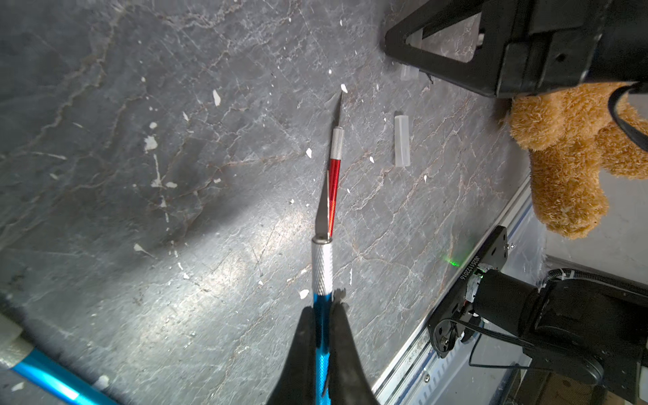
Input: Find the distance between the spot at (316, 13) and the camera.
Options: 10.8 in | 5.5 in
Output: 5.5 in
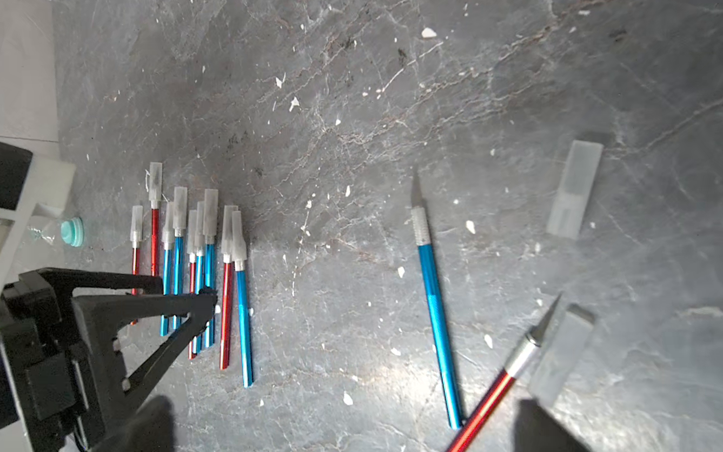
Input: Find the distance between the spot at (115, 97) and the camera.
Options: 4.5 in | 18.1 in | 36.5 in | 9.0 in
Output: 18.1 in
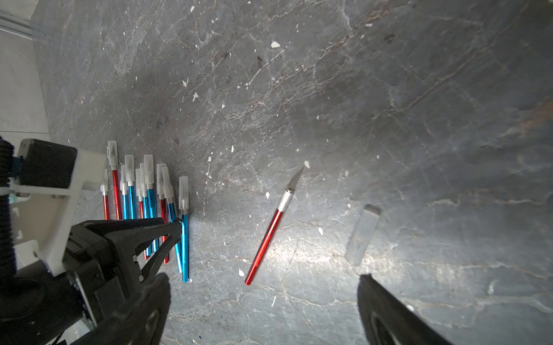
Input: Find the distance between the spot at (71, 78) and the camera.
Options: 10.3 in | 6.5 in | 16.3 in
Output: 16.3 in
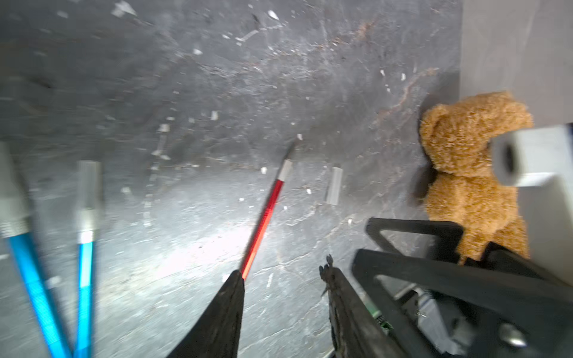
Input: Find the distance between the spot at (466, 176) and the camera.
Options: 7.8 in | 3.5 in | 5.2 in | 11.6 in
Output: 11.6 in
